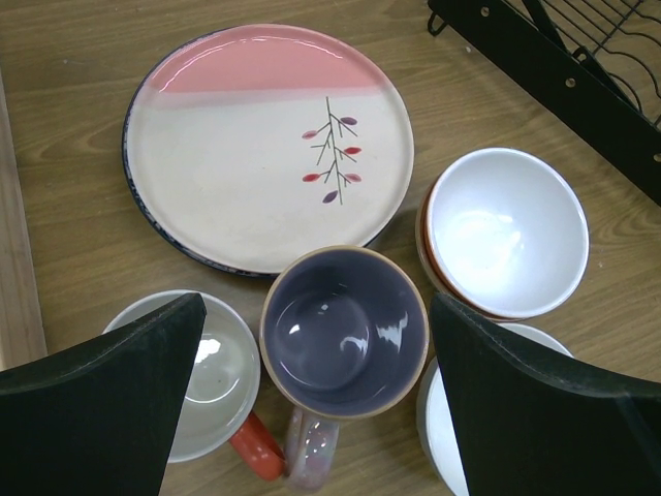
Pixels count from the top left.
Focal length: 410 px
(1) Which way, left or right in the camera's view, would the purple-inside mug seen at 344,332 move if kicked on the side turned away from the orange-handled mug seen at 212,372?
Solution: Left.
(2) Coming at the orange-handled mug seen at 212,372 from the same side as the purple-inside mug seen at 344,332: is that the left or right in the camera image?
Solution: Right.
